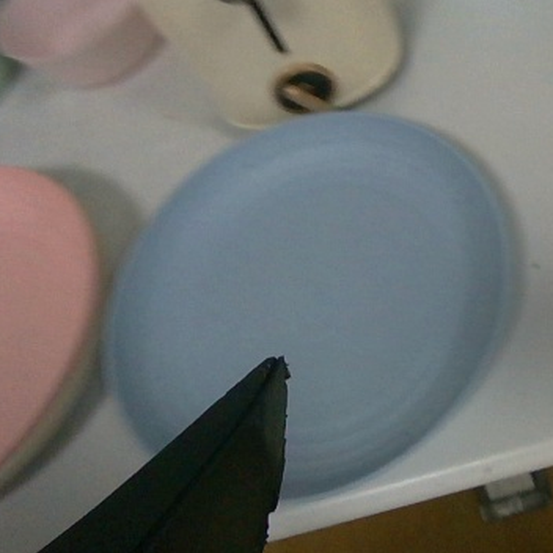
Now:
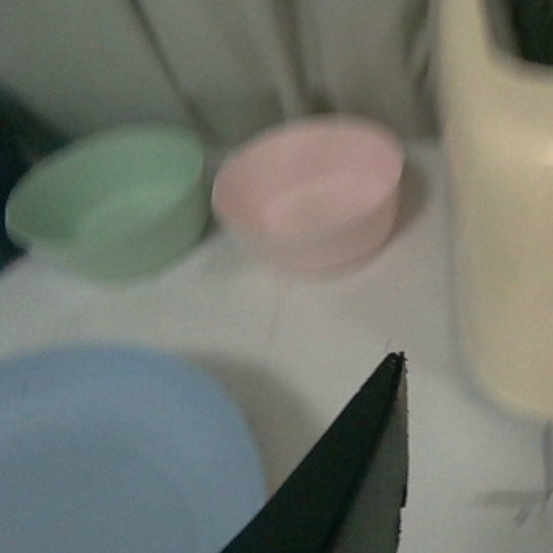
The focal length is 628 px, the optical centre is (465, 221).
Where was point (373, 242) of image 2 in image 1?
[143, 46]
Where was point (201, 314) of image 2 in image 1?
[29, 137]
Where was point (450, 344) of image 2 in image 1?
[214, 104]
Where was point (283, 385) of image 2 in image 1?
[101, 166]
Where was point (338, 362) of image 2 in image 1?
[137, 139]
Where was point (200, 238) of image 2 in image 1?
[8, 78]
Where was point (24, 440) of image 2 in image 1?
out of view
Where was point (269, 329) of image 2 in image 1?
[82, 132]
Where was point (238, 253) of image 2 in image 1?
[44, 85]
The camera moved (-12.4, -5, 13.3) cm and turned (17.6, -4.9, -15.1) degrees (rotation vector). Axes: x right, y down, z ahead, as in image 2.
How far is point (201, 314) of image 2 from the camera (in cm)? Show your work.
Same point in image 1: (29, 137)
Lens distortion: too large to triangulate
Depth by eye ≈ 37.3 cm
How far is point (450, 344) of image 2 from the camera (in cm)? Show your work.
Same point in image 1: (214, 104)
Lens distortion: small
Corrected for the turn = (214, 104) rotated by (-17.6, 4.9, 15.1) degrees = (291, 246)
Parallax in x = 291 − 450 = -159 px
Pixels from centre = 291 − 465 = -174 px
Depth = (focal length × move right − pixels from centre × move ahead) ÷ parallax = (628 × (-12.4) − (-174) × 13.3) ÷ (-159) = (-7787.2 − (-2314.2)) ÷ (-159) = -5473 ÷ (-159) = 34.4 cm
